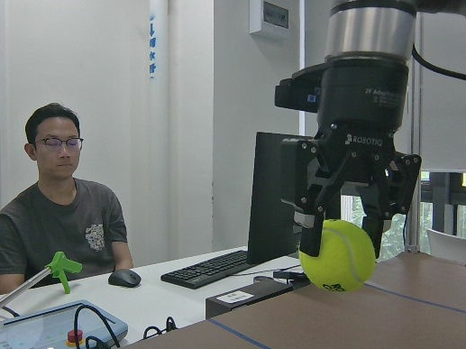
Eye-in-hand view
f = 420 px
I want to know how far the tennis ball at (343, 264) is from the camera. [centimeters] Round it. 36 cm
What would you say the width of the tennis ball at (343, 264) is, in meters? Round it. 0.06 m
